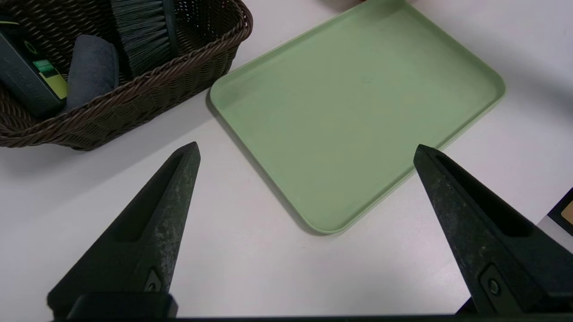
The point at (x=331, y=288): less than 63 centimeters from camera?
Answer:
Yes
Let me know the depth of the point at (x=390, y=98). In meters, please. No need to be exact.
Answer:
0.42 meters
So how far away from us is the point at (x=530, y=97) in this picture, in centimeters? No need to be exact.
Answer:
43 centimeters
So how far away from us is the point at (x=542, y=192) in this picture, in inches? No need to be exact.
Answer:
15 inches
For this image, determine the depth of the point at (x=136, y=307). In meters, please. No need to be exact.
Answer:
0.06 meters
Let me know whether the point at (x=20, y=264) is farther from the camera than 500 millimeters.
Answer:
No
